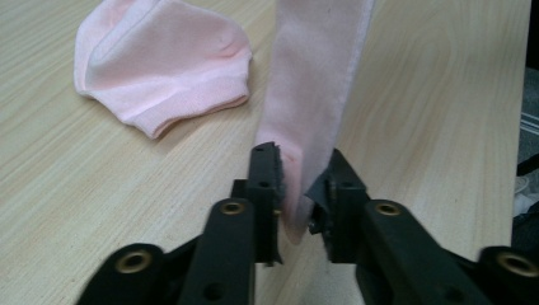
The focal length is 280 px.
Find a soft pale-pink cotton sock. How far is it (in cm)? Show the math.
Position in the image: (163, 52)
Edges: (74, 69), (247, 69)
Apparent size = 247 - 74 = 173 px
True size ≈ 11.0 cm
Distance from the camera = focal length * true size / apparent size = 280 * 11.0 / 173 = 17.8 cm
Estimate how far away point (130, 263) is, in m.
0.059
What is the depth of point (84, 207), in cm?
13.0
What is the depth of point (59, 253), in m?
0.118
